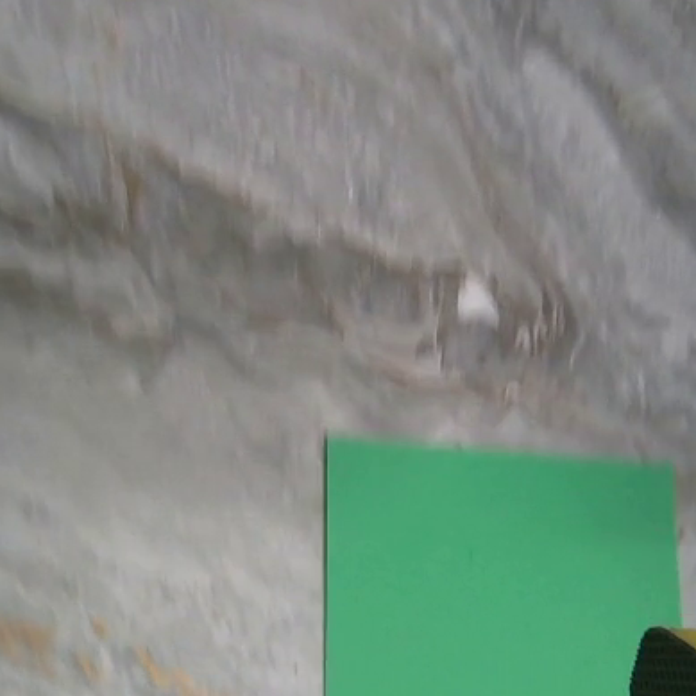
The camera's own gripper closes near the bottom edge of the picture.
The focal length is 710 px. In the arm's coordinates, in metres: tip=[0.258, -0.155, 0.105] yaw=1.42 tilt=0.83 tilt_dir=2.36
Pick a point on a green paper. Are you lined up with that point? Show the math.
Green paper: pixel (500, 582)
Going straight down, the gripper lands at: (87, 608)
Gap right in the image ≈ 0.147 m
Gap up in the image ≈ 0.002 m
Image right, in the arm's axes = (cos(yaw), sin(yaw)) = (cos(1.42), sin(1.42)) = (0.150, 0.989)
Image up, in the arm's axes = (-sin(yaw), cos(yaw)) = (-0.989, 0.150)
Move = gap right × image right + gap up × image up = 0.147 × (0.150, 0.989) + 0.002 × (-0.989, 0.150) = (0.020, 0.146) m
Target = tip + move = (0.258, -0.155) + (0.020, 0.146) = (0.278, -0.009) m
Length of the move = √(0.020² + 0.146²) = 0.147 m
Lined up (within 0.02 m)? 0.147 ≥ 0.02, so no
